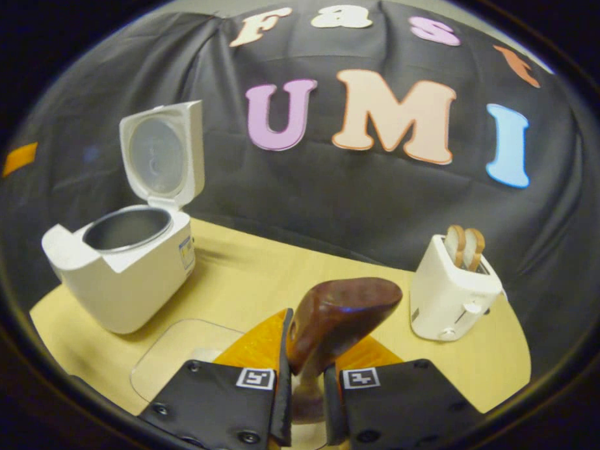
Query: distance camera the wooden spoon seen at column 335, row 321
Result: About 60mm
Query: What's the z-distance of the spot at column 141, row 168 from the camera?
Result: About 353mm
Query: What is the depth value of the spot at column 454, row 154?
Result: About 479mm
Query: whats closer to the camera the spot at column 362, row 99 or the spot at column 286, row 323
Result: The spot at column 286, row 323
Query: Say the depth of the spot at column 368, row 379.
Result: About 58mm
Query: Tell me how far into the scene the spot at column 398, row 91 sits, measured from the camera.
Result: About 470mm
